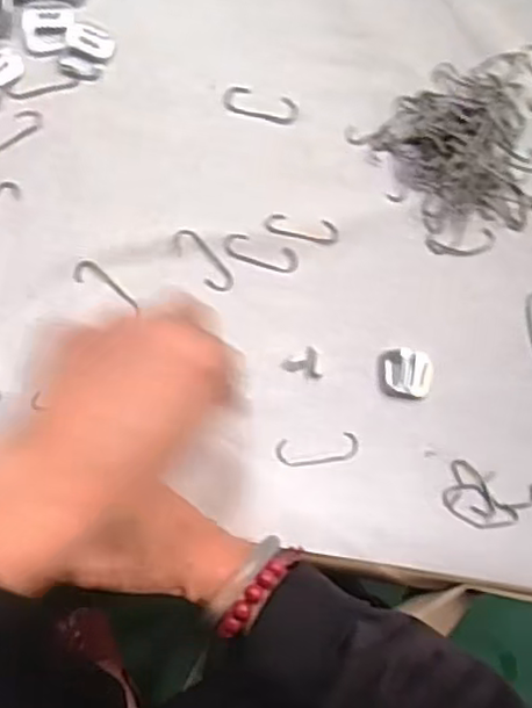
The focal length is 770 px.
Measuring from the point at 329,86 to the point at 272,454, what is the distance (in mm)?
223

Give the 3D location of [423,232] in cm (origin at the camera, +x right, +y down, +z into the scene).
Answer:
(9.4, -7.1, 46.6)

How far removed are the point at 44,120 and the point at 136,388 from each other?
24.3cm

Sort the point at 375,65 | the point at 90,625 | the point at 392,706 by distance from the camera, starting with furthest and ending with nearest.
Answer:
the point at 90,625 → the point at 375,65 → the point at 392,706

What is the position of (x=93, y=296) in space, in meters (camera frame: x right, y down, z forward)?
(-0.098, -0.031, 0.459)

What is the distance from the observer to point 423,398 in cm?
44.7

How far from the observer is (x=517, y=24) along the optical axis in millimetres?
491

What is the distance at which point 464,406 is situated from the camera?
44.7cm

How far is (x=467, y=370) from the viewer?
1.478 ft

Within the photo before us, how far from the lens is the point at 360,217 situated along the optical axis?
1.534 feet

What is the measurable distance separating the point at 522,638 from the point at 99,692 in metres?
0.67

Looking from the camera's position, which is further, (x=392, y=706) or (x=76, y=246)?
(x=76, y=246)

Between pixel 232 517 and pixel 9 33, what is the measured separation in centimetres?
31.0

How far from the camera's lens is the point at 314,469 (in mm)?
443

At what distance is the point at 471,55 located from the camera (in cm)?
48.5

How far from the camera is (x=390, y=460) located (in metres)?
0.44

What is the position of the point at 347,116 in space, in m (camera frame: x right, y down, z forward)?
(0.050, -0.140, 0.480)

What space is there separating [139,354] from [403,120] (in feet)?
0.84

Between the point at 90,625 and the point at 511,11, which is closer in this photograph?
the point at 511,11

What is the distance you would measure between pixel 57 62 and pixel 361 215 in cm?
20.0

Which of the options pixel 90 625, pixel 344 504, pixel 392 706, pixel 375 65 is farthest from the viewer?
pixel 90 625

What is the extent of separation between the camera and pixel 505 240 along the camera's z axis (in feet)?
1.53

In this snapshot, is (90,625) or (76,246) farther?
(90,625)
